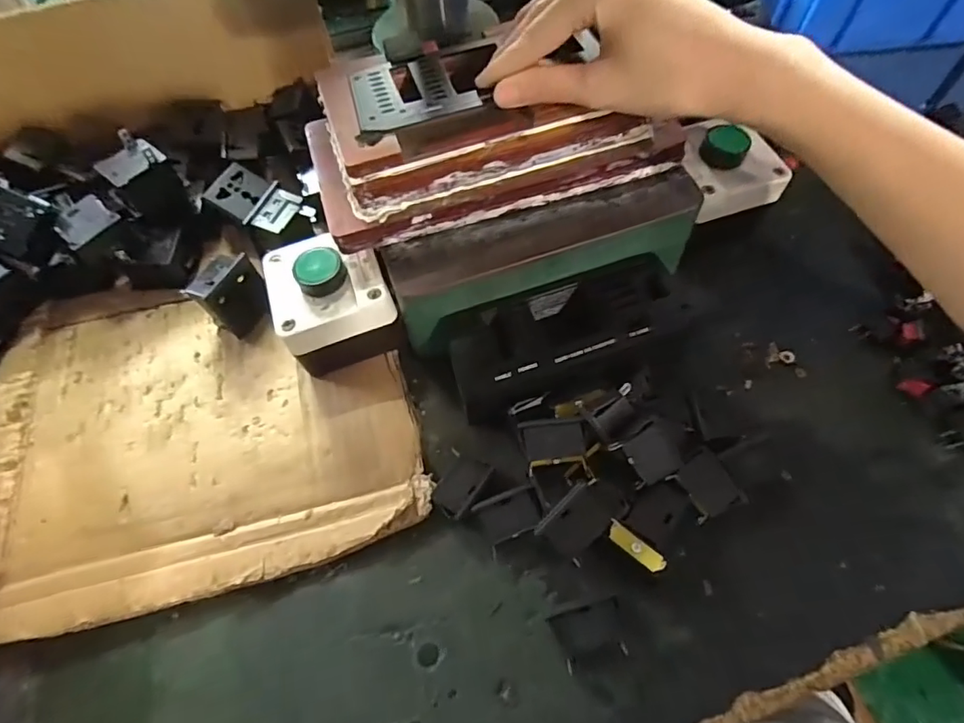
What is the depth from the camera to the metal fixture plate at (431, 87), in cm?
29.8
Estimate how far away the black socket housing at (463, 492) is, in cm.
29.8
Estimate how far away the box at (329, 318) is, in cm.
33.3
